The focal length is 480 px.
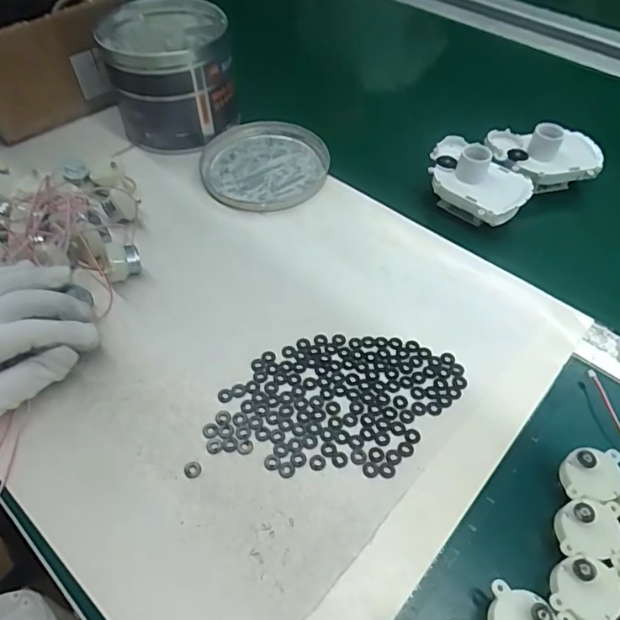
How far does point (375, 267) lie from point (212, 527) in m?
0.245

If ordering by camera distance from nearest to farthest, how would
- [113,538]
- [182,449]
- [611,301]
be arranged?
1. [113,538]
2. [182,449]
3. [611,301]

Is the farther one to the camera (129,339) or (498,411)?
(129,339)

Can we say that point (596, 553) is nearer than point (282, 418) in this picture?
Yes

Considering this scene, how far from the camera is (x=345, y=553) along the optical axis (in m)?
0.280

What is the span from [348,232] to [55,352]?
0.852 ft

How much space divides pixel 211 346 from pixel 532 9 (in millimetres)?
690

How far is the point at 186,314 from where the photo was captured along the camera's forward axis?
391 millimetres

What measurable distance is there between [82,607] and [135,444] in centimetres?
9.6

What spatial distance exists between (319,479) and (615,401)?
8.72 inches

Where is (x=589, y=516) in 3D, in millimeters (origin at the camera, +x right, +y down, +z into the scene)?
(156, 116, 266)

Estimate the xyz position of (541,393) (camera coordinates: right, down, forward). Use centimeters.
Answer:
(16.7, 6.0, 34.7)

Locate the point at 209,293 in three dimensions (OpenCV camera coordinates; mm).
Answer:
(-85, -14, 404)

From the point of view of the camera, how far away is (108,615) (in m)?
0.261

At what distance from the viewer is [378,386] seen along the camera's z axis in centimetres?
35.0

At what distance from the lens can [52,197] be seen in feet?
1.365

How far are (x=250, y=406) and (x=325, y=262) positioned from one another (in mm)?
149

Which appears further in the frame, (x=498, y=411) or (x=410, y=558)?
(x=498, y=411)

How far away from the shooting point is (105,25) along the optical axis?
46.9 cm

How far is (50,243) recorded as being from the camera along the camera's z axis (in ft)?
1.266

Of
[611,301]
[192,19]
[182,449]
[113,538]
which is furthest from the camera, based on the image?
[611,301]

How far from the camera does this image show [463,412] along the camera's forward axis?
339 millimetres

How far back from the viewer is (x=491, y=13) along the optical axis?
72.9 cm
